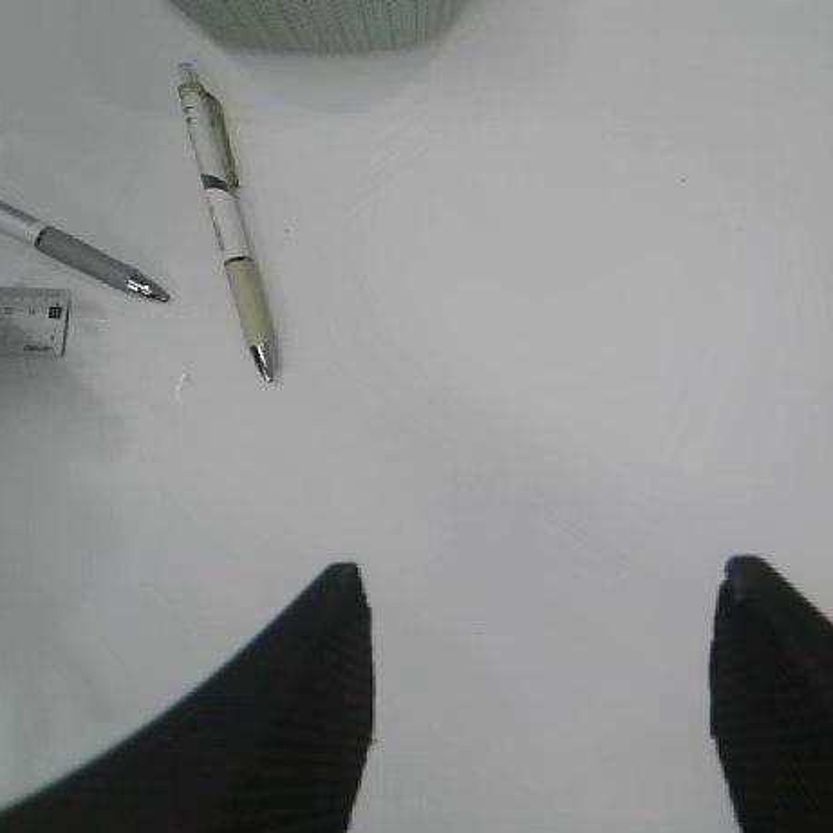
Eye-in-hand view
The axial distance from the jaws to the green basket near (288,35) is 0.322 metres.
To center on the green basket, the arm must translate left.
Looking through the wrist camera, the vertical separation between the gripper's forward line and the green basket is 0.056 metres up.
